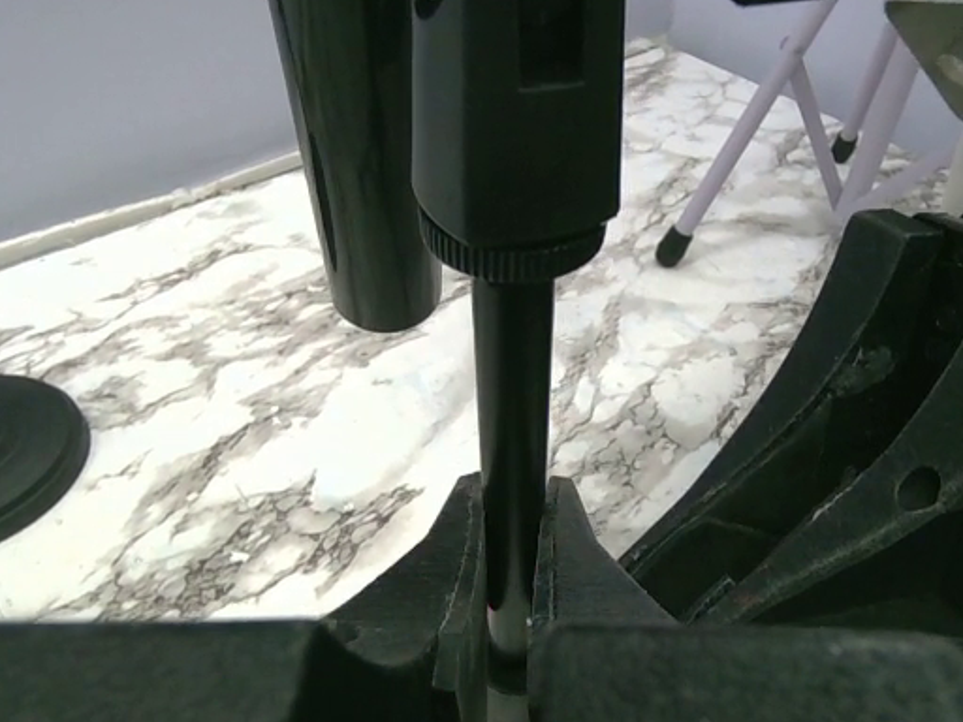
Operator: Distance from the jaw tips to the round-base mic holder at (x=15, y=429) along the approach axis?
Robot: The round-base mic holder at (x=15, y=429) is 0.15m ahead.
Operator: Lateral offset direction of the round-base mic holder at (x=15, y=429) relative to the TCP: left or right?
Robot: Easy: left.
